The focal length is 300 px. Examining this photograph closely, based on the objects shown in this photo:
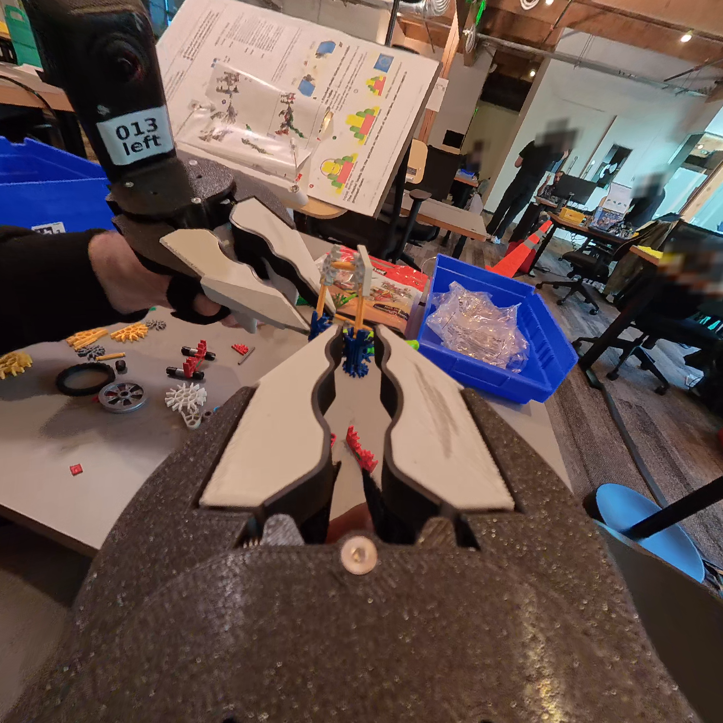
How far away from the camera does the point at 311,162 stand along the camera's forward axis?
0.451 m

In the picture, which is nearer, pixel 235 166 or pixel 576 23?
pixel 235 166

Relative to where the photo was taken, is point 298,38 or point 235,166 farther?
point 298,38

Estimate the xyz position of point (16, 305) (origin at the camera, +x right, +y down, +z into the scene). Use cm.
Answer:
(-25.2, -4.1, 22.2)

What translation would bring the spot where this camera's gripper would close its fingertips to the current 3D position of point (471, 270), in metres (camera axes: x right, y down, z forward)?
(0.229, -0.174, 0.479)

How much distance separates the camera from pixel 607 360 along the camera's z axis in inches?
96.79

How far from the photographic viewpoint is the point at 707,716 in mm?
154

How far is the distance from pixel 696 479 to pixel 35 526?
2439 mm

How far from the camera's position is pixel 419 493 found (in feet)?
0.222

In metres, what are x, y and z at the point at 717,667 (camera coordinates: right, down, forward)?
(0.197, 0.169, 0.168)

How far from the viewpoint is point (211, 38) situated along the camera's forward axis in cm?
48.5

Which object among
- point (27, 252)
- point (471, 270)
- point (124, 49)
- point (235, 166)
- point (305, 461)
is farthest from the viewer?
point (471, 270)

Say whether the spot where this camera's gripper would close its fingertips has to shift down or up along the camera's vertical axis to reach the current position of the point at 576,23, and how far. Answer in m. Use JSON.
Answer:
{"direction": "up", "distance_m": 5.474}

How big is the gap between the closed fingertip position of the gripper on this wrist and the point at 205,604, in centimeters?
12.1

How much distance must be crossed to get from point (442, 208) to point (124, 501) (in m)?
2.225

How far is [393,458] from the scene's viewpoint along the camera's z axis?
7.3cm

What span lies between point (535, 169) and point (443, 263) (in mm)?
4999

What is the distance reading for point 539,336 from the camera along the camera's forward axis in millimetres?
512

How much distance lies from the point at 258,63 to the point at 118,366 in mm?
508

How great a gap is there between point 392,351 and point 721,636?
26.9 centimetres

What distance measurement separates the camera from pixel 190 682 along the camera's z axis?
39 mm

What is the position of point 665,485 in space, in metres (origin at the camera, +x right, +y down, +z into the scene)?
(1.475, 0.604, 1.472)

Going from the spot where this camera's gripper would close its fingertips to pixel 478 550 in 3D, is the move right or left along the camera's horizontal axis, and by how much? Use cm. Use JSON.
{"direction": "right", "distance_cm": 2.1}

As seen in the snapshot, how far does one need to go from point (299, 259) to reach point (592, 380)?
97.49 inches

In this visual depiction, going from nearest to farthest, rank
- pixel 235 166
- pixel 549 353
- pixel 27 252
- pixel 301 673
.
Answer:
1. pixel 301 673
2. pixel 27 252
3. pixel 235 166
4. pixel 549 353

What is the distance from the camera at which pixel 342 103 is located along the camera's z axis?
464mm
